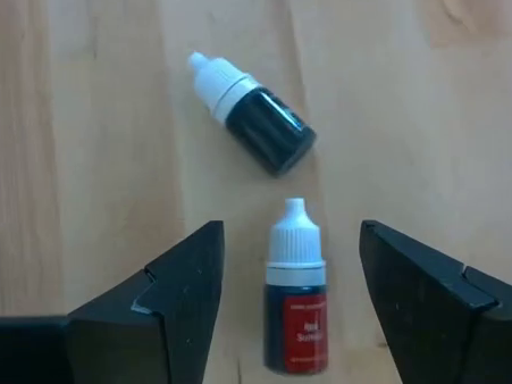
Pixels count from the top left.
how much do we shift the wrist sideways to center the fingers on the red-labelled bottle at column 294, row 295
Answer in inches. Format: JSON Positive means left. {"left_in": 0.1}
vertical distance from gripper axis to the red-labelled bottle at column 294, row 295 (tool frame)? Answer in inches. Format: JSON Positive means up. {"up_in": -0.4}
